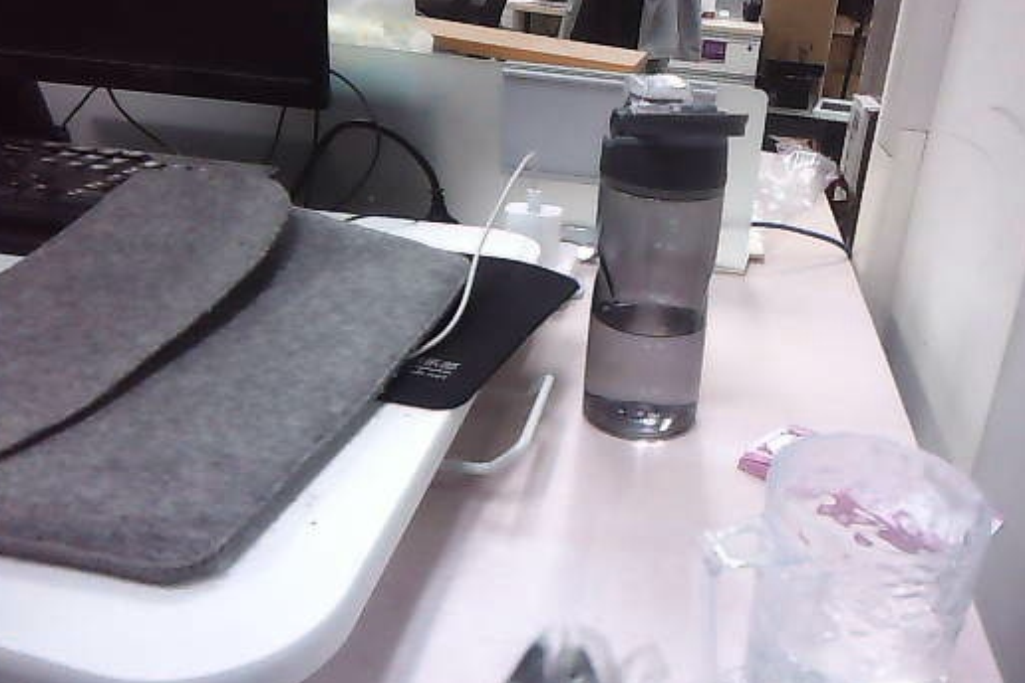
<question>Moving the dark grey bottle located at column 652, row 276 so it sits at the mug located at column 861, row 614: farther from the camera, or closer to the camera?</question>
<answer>closer</answer>
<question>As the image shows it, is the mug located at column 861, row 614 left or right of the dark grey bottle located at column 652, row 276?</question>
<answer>right</answer>
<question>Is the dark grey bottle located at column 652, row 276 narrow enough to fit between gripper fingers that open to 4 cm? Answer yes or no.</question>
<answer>no</answer>
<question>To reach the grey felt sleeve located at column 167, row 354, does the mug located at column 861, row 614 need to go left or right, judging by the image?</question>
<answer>left</answer>
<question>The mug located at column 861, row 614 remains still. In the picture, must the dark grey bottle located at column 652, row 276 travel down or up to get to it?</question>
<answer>down</answer>
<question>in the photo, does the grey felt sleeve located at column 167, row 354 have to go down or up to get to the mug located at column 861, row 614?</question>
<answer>down</answer>
